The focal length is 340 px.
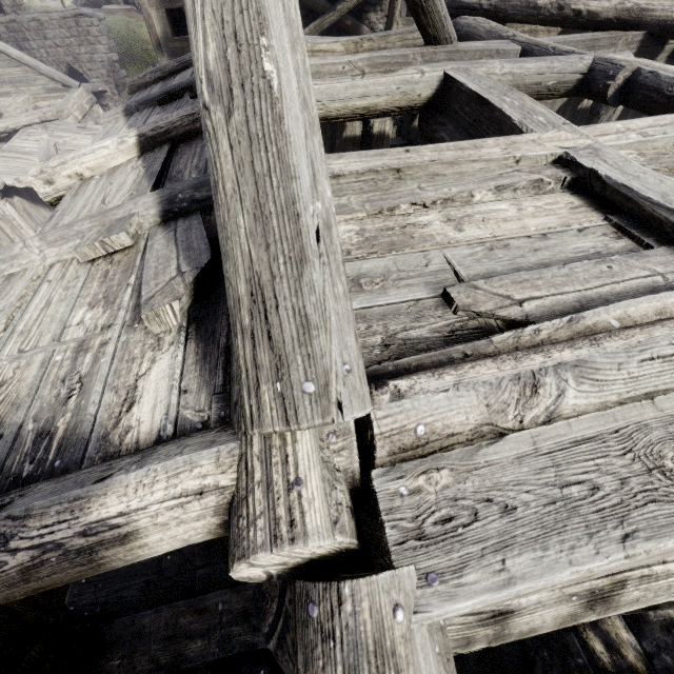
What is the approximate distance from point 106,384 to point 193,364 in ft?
1.55

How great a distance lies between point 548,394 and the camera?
1182 millimetres

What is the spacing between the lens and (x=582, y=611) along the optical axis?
1.21 metres

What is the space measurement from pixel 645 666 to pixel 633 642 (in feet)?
0.48

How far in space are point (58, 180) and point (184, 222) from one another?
2701mm

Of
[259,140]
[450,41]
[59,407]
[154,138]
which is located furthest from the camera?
[450,41]

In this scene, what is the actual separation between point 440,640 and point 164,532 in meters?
0.91

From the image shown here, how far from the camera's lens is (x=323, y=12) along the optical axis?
11.9 meters

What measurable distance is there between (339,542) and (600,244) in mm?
2293

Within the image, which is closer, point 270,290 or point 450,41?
point 270,290

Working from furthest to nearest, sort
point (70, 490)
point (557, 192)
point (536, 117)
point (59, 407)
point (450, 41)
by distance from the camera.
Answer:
1. point (450, 41)
2. point (536, 117)
3. point (557, 192)
4. point (59, 407)
5. point (70, 490)

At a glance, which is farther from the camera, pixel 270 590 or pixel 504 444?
pixel 270 590

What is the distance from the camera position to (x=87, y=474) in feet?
4.21

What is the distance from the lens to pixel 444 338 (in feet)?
5.43

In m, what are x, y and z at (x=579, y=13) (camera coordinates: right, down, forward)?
(4.36, -5.82, 6.06)

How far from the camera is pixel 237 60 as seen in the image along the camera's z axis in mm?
1126

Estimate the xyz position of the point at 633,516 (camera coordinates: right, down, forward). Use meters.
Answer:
(0.83, 0.50, 0.94)

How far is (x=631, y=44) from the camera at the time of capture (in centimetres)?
575

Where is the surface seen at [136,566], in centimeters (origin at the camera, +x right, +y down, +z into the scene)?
(-214, 245, 360)

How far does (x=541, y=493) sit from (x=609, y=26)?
8.75 meters

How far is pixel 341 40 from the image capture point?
6871mm

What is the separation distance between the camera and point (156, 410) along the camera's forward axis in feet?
5.06

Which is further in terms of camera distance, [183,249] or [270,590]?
[183,249]
